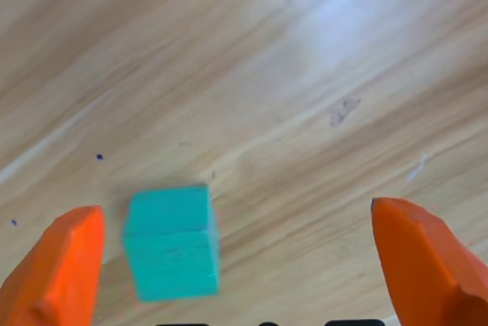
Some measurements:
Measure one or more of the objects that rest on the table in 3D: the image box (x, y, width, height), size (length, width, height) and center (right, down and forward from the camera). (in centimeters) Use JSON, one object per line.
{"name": "teal cube", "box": [123, 187, 96, 115], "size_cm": [4.2, 4.1, 4.1], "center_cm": [-3.3, 3.8, 22.7]}

